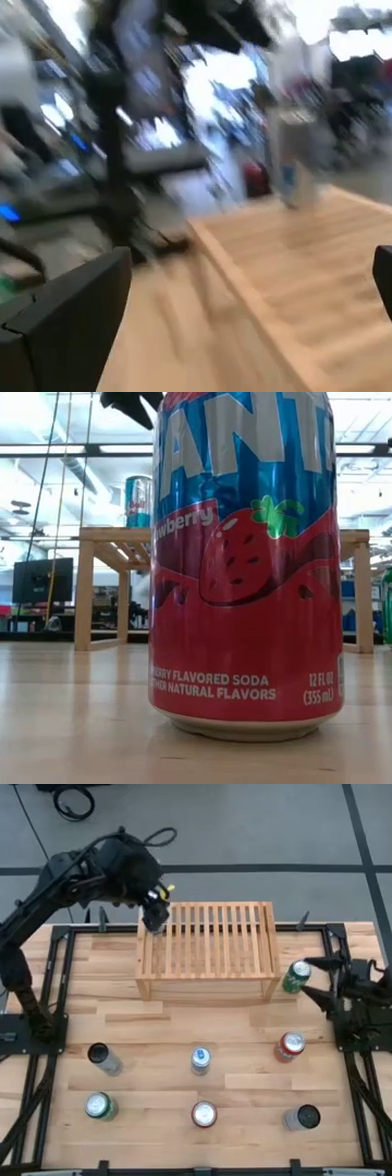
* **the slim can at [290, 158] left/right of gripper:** right
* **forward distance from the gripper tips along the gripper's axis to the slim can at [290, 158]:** 38.8 cm
